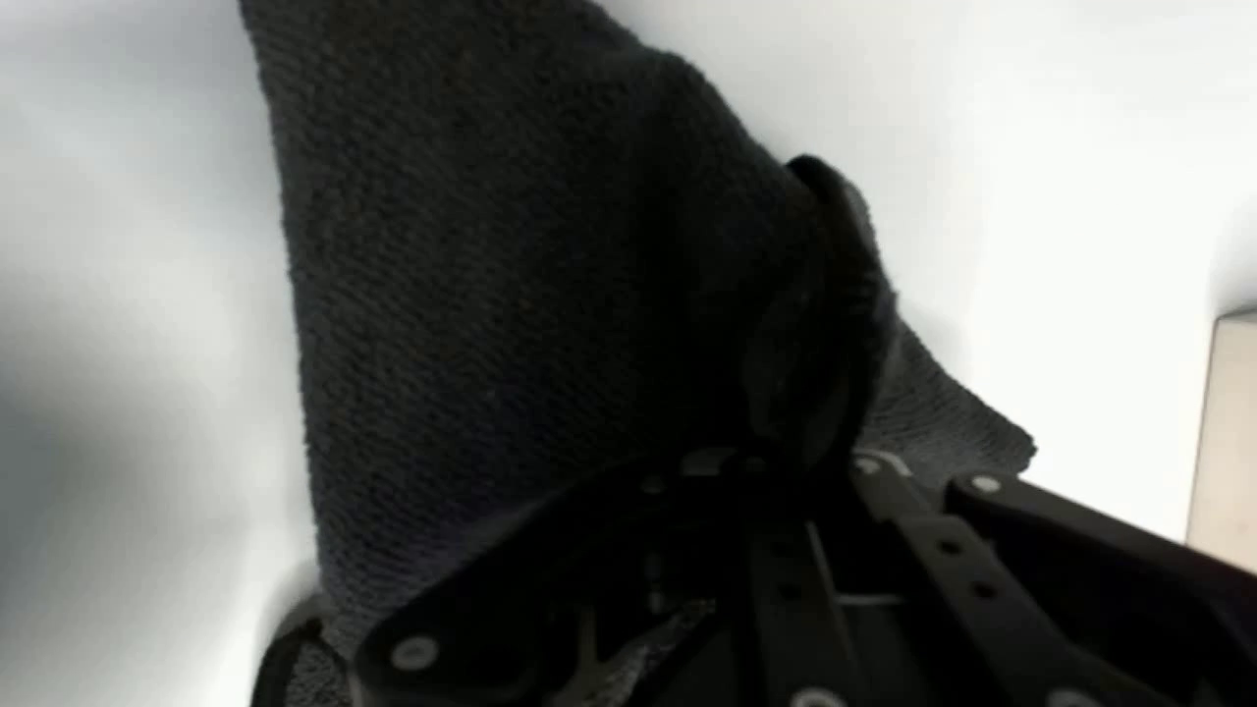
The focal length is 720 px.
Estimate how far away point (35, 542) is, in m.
0.129
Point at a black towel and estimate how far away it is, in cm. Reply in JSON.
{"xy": [552, 229], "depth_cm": 13.1}
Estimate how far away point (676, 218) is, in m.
0.138
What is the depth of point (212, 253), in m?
0.130
